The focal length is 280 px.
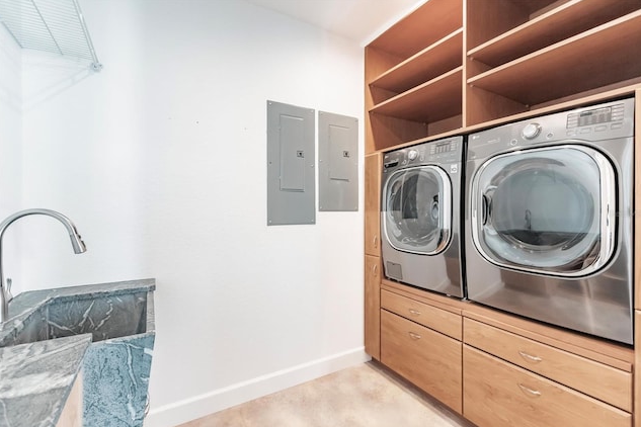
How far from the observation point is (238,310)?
1.81 m

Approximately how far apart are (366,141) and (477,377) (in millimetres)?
1737

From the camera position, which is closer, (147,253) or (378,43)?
(147,253)

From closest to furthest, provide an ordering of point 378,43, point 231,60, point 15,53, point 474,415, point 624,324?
1. point 624,324
2. point 15,53
3. point 474,415
4. point 231,60
5. point 378,43

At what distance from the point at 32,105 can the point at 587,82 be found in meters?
2.86

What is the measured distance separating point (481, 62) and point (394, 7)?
0.71m

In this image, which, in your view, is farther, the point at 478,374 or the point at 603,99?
the point at 478,374

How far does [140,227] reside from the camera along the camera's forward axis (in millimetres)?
1545

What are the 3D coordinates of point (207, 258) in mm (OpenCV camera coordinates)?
(-691, 274, 1716)

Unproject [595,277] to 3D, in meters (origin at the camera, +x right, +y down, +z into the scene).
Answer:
(1.06, 0.25, 1.08)

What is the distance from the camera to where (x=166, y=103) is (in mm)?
1604

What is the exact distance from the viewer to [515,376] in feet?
4.31

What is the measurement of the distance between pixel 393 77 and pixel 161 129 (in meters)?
1.67

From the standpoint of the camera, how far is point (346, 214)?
2.22 metres

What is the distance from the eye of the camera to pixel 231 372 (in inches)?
70.5

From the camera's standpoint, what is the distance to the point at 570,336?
3.80 ft

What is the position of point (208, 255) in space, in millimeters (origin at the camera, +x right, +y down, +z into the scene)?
(-686, 256, 1718)

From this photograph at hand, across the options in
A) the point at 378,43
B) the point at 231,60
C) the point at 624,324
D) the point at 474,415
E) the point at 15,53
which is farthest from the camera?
the point at 378,43

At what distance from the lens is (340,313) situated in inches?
86.7

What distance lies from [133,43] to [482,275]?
2.24 metres

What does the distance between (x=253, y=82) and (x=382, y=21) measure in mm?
1051

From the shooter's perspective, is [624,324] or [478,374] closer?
[624,324]

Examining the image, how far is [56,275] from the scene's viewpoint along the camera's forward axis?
138 centimetres
